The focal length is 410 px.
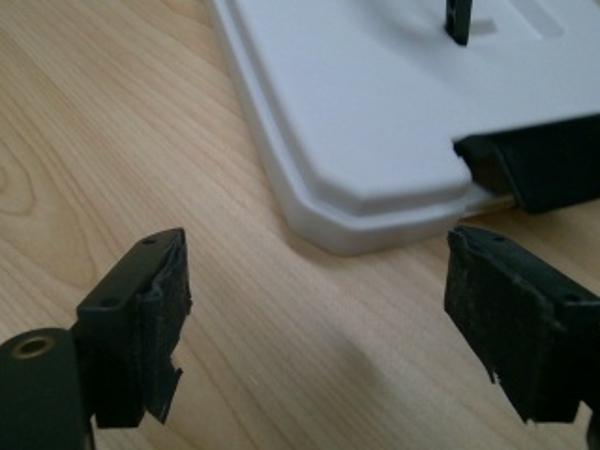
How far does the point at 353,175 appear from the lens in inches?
5.02

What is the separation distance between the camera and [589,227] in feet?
0.552

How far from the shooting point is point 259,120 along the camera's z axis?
0.149 metres

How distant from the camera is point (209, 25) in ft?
0.646

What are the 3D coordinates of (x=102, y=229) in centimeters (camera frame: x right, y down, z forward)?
(-6.8, 0.2, 13.7)

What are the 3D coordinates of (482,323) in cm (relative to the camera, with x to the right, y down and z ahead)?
(3.7, 2.0, 8.5)

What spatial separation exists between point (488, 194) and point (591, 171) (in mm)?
30

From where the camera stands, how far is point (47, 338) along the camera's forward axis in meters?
0.062

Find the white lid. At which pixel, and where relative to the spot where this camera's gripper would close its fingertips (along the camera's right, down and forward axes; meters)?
[413, 104], offset (0.036, -0.050, 0.034)

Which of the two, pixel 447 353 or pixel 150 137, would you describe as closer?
pixel 447 353

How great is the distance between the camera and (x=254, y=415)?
116mm

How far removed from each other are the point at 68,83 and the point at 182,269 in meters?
0.126

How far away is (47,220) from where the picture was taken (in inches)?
5.33

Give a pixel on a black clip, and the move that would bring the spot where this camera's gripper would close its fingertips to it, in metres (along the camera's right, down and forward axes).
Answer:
(572, 158), offset (0.081, -0.027, 0.018)

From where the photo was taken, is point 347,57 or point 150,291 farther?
point 347,57

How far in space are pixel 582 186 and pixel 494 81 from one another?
5.5 cm

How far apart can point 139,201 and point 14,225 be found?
41mm

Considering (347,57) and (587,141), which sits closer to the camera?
(587,141)

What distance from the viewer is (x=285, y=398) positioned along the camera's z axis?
0.394 feet
